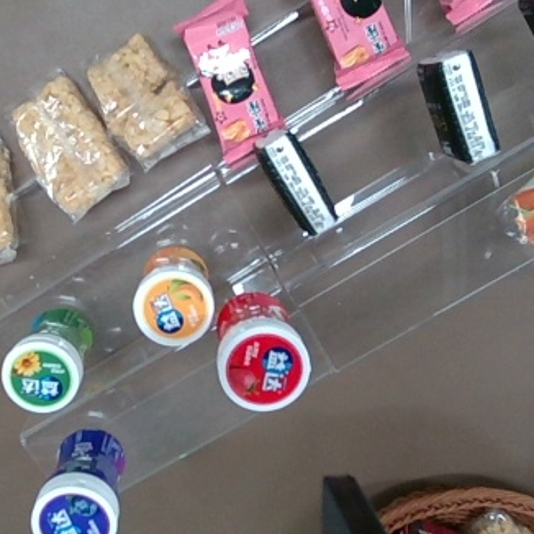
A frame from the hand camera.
If pixels are streamed from the bottom row upward, does the blue-lidded bottle located at (x=76, y=510) arrive after the green gum located at (x=46, y=364)?
no
Would the green gum located at (x=46, y=364) survive a crop that discards everything to the right of the gripper?
yes
